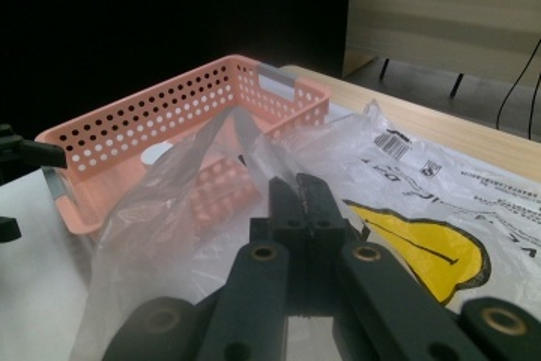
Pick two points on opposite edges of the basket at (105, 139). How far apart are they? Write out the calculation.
True size ≈ 29.4 cm
Opposite edges: (53, 192), (287, 75)
Apparent size = √((287 − 53)² + (192 − 75)²) = 262 px
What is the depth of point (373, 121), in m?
0.388
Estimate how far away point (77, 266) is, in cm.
33.2
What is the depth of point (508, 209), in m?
0.284
